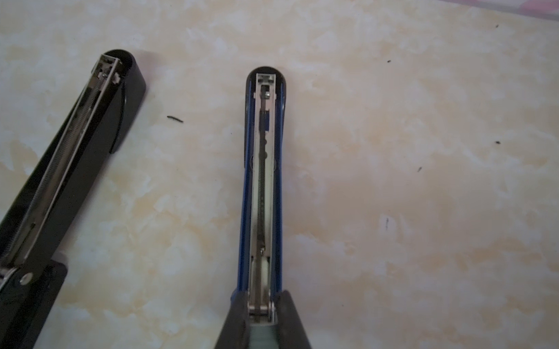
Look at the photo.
measured depth of point (x=146, y=32):
19.2cm
closer: point (x=104, y=307) or point (x=381, y=78):
point (x=104, y=307)
distance from point (x=104, y=307) to point (x=381, y=78):
25.5cm
point (x=137, y=41) depth (from camera):
18.9cm
proximity winner point (x=107, y=175) vs point (x=371, y=51):
point (x=107, y=175)
